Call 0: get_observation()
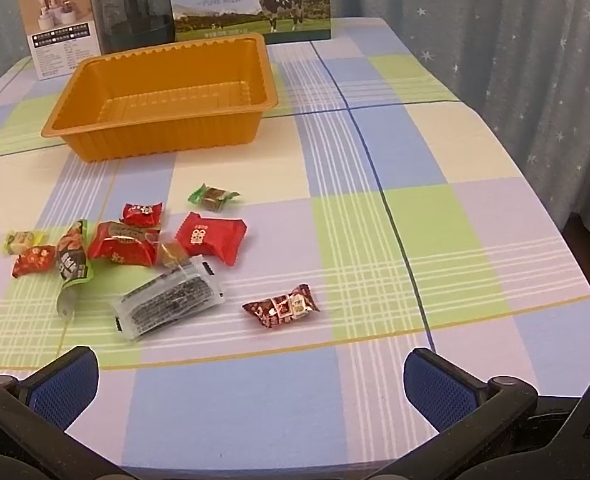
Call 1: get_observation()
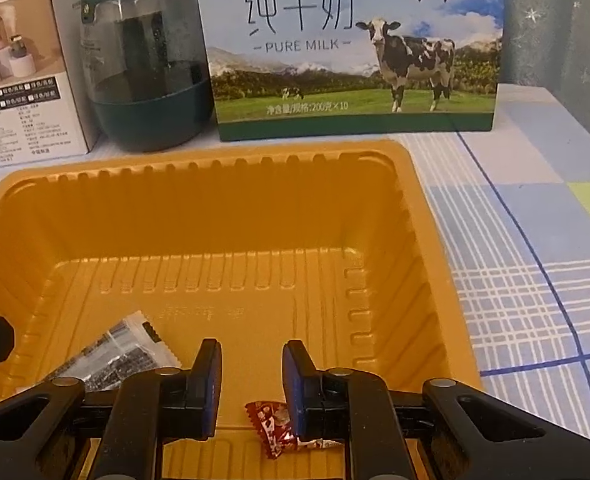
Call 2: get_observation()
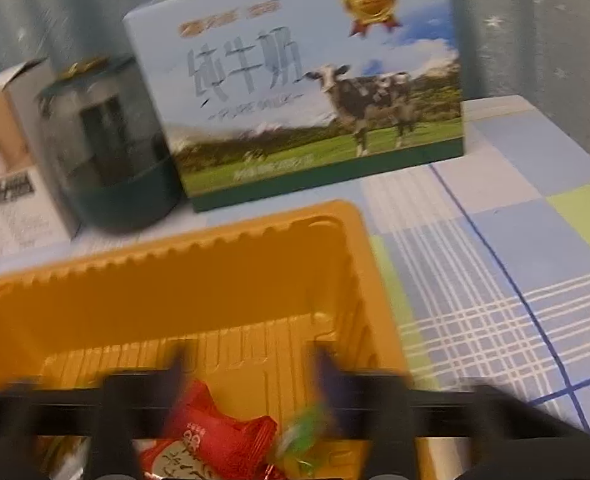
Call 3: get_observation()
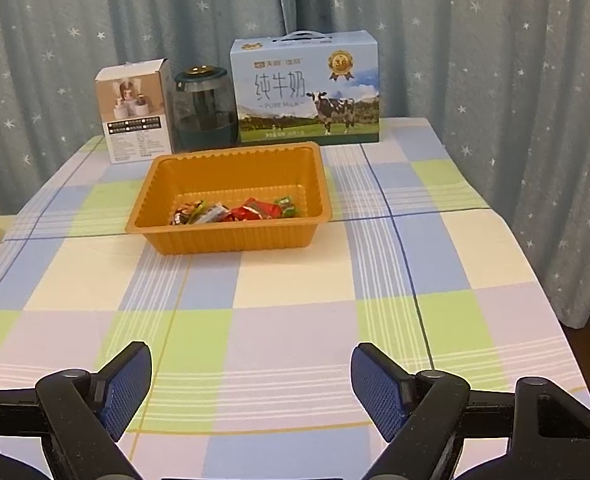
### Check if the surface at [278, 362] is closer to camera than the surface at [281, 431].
No

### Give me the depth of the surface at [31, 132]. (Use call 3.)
About 109.4 centimetres

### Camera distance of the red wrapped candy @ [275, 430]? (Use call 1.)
About 20.2 centimetres

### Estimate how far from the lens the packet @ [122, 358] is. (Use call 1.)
About 22.1 centimetres

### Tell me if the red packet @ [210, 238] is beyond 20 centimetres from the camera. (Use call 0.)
Yes

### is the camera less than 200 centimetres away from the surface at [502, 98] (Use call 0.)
Yes

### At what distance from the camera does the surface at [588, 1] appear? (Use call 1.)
About 50.8 centimetres

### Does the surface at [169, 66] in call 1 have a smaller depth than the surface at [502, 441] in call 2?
No

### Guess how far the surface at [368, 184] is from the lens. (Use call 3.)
About 77.0 centimetres

